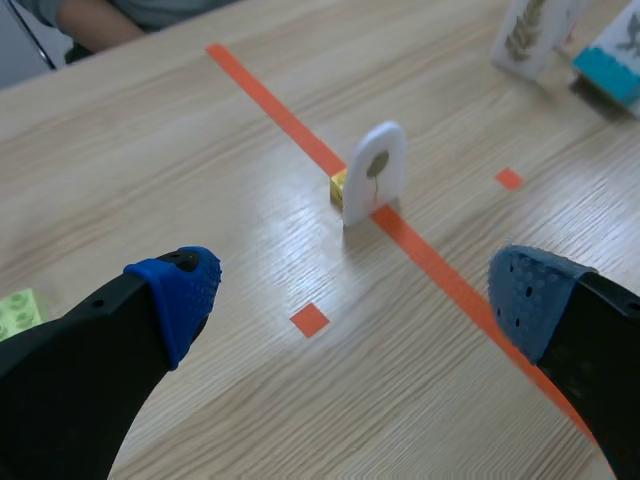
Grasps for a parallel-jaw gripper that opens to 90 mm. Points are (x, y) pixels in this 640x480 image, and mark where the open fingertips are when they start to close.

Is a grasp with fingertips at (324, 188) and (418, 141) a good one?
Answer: Yes

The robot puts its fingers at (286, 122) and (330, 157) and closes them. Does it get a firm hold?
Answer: No

